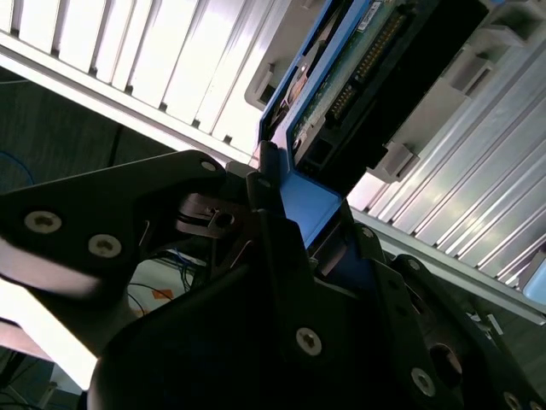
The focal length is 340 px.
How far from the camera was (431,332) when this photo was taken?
0.344 feet

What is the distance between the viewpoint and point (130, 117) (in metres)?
0.382

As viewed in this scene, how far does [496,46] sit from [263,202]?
0.355m

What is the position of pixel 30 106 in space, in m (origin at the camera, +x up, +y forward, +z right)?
(0.351, 1.205, -0.874)

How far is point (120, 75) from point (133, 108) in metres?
0.037

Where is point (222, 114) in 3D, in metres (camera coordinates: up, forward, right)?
(0.100, 0.381, -0.057)

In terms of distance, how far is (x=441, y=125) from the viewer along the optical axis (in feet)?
1.232

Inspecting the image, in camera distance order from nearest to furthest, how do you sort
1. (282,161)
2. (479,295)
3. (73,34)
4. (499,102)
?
(282,161) < (73,34) < (499,102) < (479,295)

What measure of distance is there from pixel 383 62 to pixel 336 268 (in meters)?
0.071

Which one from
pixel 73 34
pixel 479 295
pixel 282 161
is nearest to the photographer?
pixel 282 161

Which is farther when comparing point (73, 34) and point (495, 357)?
point (73, 34)

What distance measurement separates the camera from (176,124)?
387 mm

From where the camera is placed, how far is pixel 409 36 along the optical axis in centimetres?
10.3

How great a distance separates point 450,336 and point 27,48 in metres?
0.443

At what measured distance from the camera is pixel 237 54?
34.8 cm

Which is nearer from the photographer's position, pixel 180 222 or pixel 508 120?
pixel 180 222

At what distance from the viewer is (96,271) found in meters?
0.064

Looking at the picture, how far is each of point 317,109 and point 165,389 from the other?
11.2 cm

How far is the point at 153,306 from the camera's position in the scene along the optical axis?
1477 mm

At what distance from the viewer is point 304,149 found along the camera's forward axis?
0.423ft

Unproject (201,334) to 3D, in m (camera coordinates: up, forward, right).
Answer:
(-0.025, 0.064, -0.014)

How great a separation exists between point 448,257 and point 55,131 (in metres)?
1.357

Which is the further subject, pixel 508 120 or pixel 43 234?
pixel 508 120
